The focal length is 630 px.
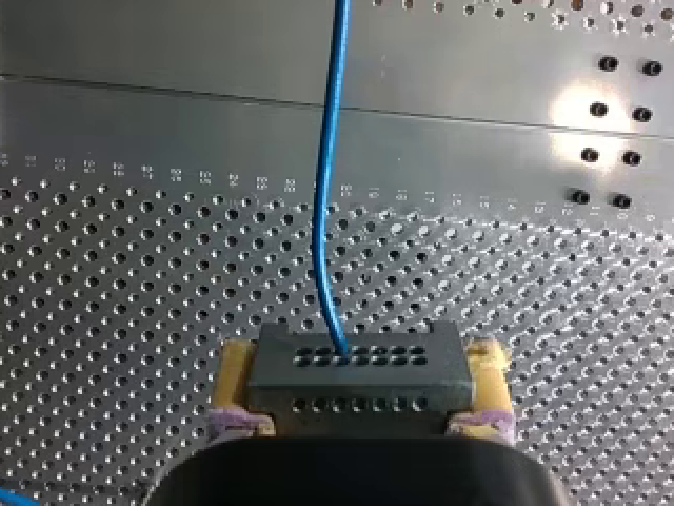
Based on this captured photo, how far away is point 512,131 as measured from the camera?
44.7 cm

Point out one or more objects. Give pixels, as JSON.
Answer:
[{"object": "grey connector block", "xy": [401, 372]}, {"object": "blue cable", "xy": [327, 190]}]

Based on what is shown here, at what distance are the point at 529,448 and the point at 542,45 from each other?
31.3 centimetres

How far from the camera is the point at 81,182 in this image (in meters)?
0.459

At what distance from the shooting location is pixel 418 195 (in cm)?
46.1

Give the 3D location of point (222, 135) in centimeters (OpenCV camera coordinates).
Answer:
(-8.0, -8.2, 45.0)

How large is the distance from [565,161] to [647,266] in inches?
4.17

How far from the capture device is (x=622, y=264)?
474 millimetres

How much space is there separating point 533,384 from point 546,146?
18.7 cm

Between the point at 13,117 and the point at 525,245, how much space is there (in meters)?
0.374

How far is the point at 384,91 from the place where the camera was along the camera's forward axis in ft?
1.446

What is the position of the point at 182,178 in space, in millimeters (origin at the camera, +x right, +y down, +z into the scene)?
(-110, -53, 458)

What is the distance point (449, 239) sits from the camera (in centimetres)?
46.9

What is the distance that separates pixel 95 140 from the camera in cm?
45.1

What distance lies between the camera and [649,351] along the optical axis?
0.492 m
